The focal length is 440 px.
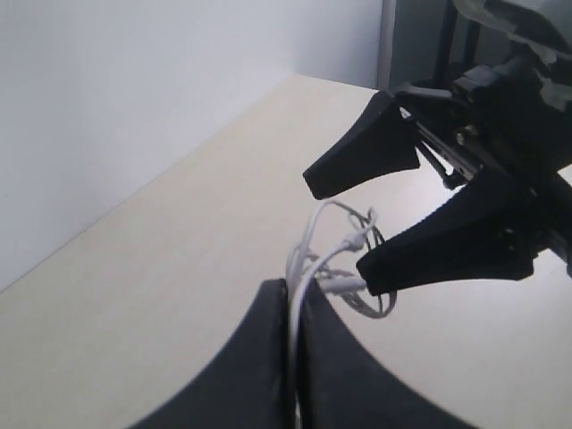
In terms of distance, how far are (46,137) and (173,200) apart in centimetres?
21.7

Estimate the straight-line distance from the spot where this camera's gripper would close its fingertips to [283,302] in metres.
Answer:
0.02

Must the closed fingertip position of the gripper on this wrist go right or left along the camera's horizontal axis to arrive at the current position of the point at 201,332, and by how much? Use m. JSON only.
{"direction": "left", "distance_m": 0.103}

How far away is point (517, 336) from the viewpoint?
0.51 m

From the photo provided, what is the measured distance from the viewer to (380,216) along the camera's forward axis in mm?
677

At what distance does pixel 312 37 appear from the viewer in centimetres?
111.9

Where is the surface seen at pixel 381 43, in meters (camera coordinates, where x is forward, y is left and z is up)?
(1.533, -0.336, 0.524)

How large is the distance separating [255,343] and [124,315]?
54.1 cm

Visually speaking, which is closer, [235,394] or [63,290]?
[235,394]

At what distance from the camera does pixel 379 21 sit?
1465 mm

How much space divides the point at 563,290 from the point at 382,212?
252 mm

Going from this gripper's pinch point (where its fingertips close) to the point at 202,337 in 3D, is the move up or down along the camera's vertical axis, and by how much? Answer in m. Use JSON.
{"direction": "down", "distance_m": 0.141}

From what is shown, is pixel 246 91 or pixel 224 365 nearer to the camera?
pixel 224 365

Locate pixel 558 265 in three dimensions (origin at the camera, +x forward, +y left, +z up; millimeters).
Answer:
(581, -358, -93)

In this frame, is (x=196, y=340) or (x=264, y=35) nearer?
(x=196, y=340)

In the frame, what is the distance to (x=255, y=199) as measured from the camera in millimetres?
730

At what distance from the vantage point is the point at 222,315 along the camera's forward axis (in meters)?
0.56

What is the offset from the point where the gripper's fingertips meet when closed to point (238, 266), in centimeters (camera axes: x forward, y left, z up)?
(49.9, 6.6, -7.0)

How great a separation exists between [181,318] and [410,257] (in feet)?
1.37

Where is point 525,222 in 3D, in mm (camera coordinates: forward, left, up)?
(206, -111, -13)

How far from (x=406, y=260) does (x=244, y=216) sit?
1.657ft

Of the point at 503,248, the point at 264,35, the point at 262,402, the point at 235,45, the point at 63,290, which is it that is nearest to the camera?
the point at 262,402

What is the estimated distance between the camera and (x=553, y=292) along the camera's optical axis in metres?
0.55

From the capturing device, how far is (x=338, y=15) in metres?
1.20

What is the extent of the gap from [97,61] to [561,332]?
2.250ft

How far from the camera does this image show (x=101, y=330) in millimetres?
556

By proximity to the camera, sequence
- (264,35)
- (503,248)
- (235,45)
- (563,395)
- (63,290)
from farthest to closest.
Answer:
1. (264,35)
2. (235,45)
3. (63,290)
4. (563,395)
5. (503,248)
